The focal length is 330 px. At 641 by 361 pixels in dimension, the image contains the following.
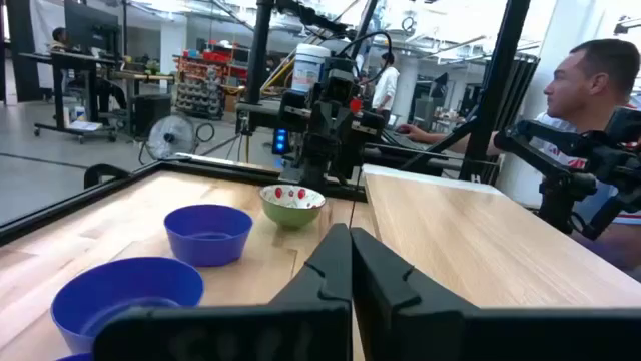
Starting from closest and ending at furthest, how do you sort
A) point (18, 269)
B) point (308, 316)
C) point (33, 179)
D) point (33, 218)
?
point (308, 316)
point (18, 269)
point (33, 218)
point (33, 179)

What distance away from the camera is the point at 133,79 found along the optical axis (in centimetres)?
346.7

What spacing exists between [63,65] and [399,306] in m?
4.060

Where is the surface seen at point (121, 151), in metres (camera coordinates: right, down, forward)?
(-1.767, -0.280, 2.823)

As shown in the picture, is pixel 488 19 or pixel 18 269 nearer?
pixel 18 269

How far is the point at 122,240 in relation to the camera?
0.394 meters

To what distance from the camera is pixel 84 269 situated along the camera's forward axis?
1.117 ft

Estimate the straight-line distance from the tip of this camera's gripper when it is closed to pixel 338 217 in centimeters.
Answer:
40.4

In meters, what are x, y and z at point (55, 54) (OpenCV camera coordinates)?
(-2.509, -1.210, 3.009)

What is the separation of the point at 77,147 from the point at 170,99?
1080 millimetres

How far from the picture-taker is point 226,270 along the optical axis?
1.183ft

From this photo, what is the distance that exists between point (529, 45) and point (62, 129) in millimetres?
4585

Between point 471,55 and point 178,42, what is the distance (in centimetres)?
344.6

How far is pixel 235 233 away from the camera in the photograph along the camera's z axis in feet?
1.396

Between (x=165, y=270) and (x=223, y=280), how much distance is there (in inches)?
2.36

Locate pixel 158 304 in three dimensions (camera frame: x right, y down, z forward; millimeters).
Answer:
(-160, 117, 313)

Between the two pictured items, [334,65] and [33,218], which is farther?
[334,65]

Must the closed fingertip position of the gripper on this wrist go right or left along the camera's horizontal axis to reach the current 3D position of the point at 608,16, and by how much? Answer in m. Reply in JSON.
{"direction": "right", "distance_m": 2.599}

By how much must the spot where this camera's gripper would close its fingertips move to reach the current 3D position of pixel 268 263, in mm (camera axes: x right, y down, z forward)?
(-73, 74, 270)

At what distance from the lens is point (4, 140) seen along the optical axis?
275.4 centimetres

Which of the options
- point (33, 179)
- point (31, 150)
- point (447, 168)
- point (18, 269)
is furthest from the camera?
point (31, 150)

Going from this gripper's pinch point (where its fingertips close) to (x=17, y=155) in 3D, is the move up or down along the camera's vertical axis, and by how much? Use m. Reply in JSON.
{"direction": "up", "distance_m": 0.236}

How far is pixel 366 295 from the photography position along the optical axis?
0.080 m

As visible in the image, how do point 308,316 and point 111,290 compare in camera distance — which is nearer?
point 308,316

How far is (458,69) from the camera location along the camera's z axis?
12.060 ft

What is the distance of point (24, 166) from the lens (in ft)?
7.633

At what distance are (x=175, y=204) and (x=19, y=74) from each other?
4240mm
